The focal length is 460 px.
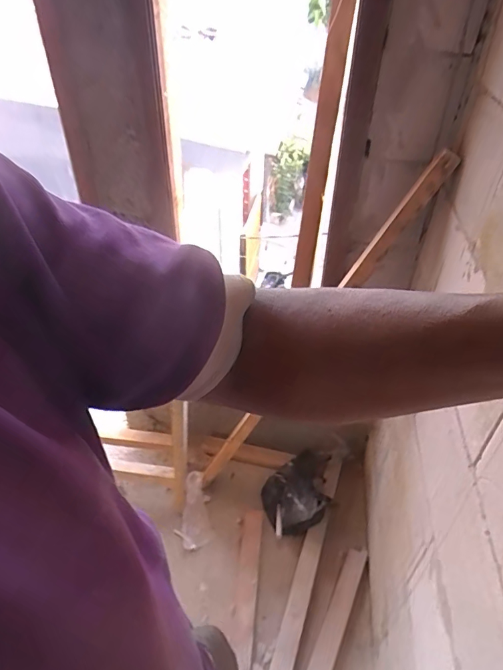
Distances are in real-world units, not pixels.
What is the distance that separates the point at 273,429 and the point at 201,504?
345 millimetres

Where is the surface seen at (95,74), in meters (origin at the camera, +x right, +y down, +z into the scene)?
(-0.319, -0.533, 0.931)

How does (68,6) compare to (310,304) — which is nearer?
(310,304)

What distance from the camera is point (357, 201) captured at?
1.039m

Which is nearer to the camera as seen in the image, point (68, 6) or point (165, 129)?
point (68, 6)

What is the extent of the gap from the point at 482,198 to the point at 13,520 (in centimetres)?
81.0

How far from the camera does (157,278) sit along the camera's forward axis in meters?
0.266

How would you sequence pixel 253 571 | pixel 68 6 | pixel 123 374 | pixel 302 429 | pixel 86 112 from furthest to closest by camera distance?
pixel 302 429
pixel 253 571
pixel 86 112
pixel 68 6
pixel 123 374

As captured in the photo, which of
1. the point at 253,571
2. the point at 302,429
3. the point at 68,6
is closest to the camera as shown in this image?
the point at 68,6

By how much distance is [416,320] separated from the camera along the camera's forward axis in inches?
9.77

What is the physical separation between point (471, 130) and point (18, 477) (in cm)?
88.1

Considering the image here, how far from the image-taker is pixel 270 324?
0.303 m

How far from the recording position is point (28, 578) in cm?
17.5

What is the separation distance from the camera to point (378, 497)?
124.5 centimetres

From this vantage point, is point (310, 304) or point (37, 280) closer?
point (37, 280)

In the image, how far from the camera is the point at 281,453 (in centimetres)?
158.1

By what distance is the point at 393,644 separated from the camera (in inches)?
39.03

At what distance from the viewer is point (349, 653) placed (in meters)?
1.177

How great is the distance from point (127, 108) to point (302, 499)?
113.9 cm

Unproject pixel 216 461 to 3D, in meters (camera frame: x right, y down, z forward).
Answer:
(-0.111, 0.398, 1.438)

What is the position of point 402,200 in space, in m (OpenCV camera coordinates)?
(0.305, -0.271, 0.921)

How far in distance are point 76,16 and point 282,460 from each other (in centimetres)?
133.1

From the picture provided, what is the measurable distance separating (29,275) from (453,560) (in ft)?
2.358
